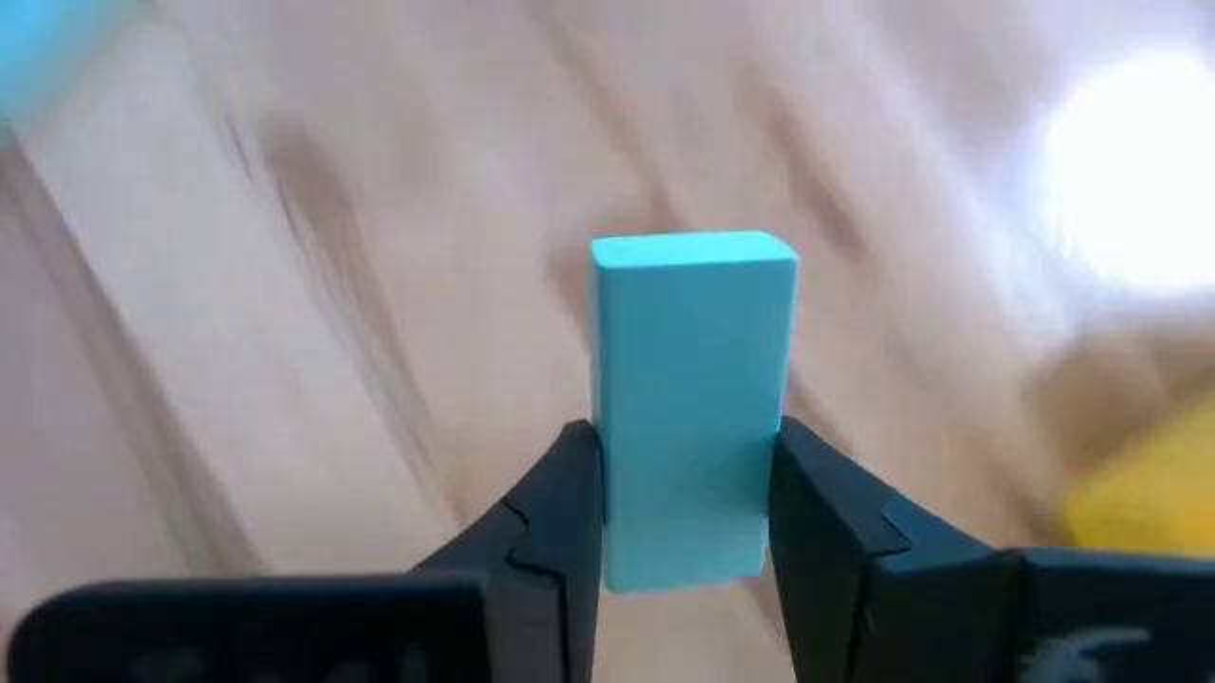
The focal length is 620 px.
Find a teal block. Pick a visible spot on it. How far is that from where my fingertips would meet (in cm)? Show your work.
Where the fingertips would meet: pixel (680, 447), depth ~ 10.9 cm
Teal block: pixel (693, 291), depth ~ 9.0 cm
Ahead = object depth - fingertip depth = 9.0 - 10.9 = -1.9 cm
Right of the fingertips ~ 0.0 cm
Down from the fingertips ~ -2.6 cm
Straight-line distance = sqrt(ahead**2 + right**2 + down**2) = sqrt((-1.9)**2 + 0.0**2 + (-2.6)**2) = 3.2 cm
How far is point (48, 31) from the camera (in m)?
0.15
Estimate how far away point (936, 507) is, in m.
0.17
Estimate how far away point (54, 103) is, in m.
0.15
